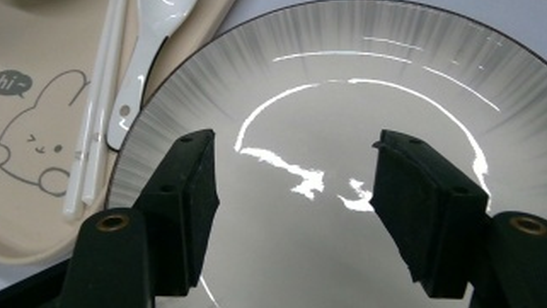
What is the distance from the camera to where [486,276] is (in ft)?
0.23

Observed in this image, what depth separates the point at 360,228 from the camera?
0.15 meters

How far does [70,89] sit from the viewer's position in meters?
0.21

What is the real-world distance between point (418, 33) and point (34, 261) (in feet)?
0.64

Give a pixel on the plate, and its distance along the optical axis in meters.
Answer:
[414, 50], 0.171 meters

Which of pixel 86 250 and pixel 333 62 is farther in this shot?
pixel 333 62

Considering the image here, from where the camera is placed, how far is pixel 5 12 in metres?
0.25

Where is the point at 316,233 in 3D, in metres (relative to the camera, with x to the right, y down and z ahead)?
(0.018, 0.033, 0.154)

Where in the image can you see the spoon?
(159, 9)

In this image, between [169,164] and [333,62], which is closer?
[169,164]

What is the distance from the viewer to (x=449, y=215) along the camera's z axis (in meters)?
0.07

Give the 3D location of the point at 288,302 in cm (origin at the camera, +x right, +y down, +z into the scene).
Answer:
(0.6, 5.7, 14.5)

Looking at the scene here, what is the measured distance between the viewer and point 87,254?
0.199ft

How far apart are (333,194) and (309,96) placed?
50 millimetres

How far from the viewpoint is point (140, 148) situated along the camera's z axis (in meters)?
0.16

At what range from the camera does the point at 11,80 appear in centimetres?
22.3

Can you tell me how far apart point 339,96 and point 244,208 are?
7.0cm

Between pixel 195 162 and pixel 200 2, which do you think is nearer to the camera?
pixel 195 162

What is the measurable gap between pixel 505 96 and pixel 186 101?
13.6 centimetres
